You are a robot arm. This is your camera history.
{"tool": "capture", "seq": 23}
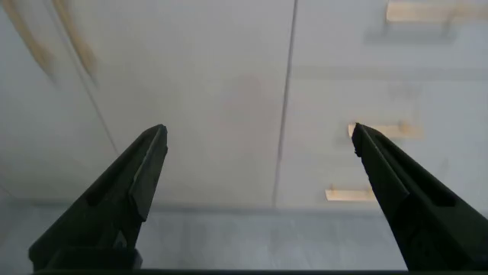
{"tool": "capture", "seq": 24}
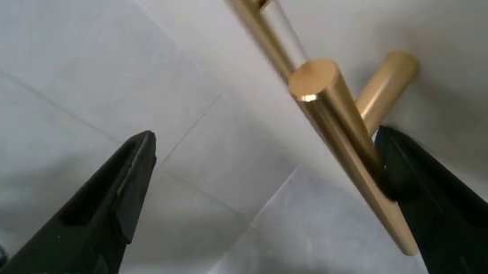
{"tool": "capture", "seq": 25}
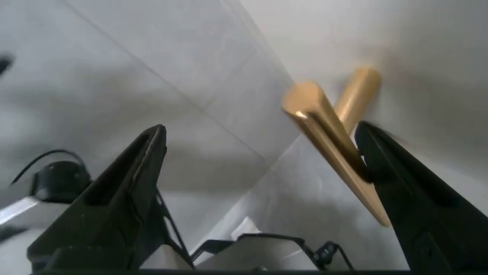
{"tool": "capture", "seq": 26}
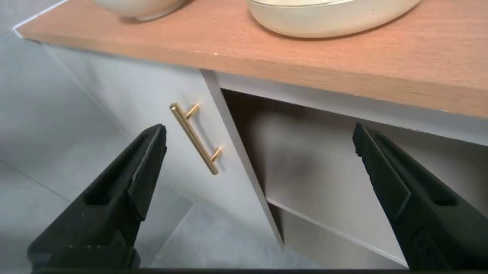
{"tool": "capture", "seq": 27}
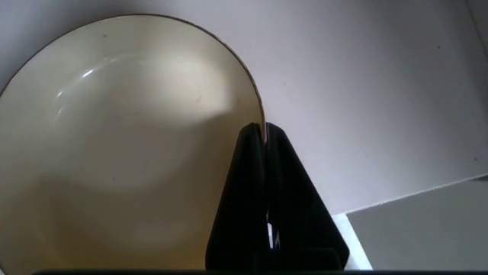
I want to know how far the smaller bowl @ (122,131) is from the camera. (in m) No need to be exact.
0.15 m
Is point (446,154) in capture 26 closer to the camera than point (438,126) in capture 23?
yes
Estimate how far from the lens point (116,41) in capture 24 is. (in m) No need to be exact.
0.43 m
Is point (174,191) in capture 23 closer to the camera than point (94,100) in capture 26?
no
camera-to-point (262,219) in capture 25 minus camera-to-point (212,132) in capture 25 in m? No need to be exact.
0.20 m
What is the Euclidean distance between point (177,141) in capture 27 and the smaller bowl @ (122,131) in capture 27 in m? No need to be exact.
0.03 m
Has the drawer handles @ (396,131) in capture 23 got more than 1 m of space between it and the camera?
no
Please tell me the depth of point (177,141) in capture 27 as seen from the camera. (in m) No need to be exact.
0.15 m
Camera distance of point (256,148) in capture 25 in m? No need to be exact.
0.78 m
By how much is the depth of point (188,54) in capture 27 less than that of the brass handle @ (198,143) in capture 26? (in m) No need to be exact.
0.18 m
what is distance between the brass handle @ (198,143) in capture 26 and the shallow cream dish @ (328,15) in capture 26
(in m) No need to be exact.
0.22 m
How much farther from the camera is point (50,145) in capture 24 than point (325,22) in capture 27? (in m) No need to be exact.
0.32 m
